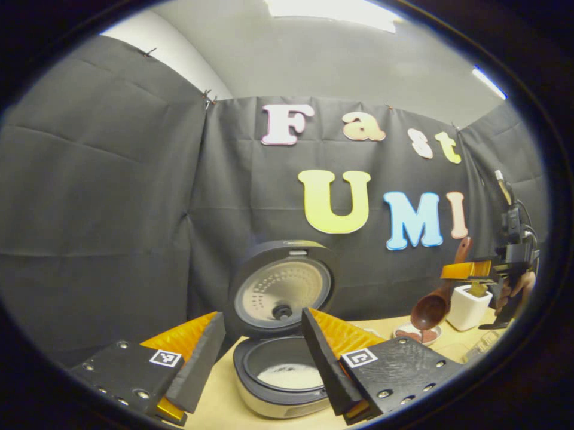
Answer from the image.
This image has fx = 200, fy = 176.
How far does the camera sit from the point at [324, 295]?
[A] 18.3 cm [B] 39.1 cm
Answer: B
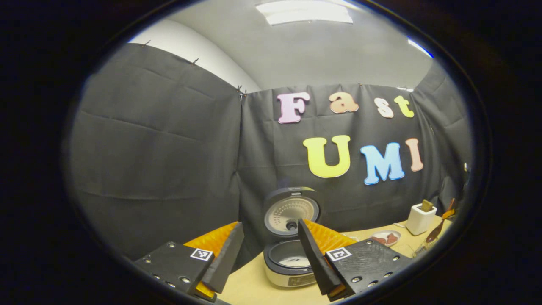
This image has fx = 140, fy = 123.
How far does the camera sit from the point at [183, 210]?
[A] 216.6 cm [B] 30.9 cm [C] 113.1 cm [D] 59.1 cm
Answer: D
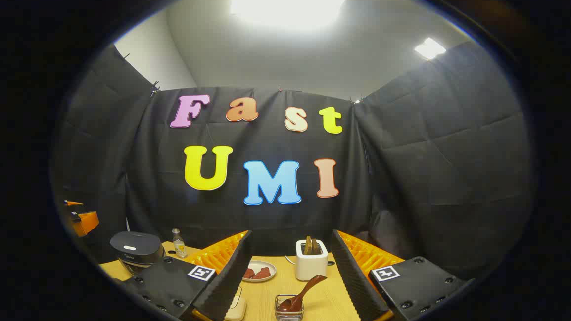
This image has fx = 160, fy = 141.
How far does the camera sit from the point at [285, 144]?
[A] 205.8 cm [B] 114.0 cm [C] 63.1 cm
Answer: B
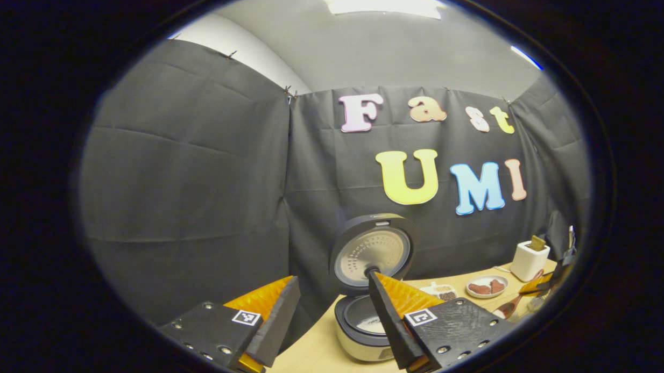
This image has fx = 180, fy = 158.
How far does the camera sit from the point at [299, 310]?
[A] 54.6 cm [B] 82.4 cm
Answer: B
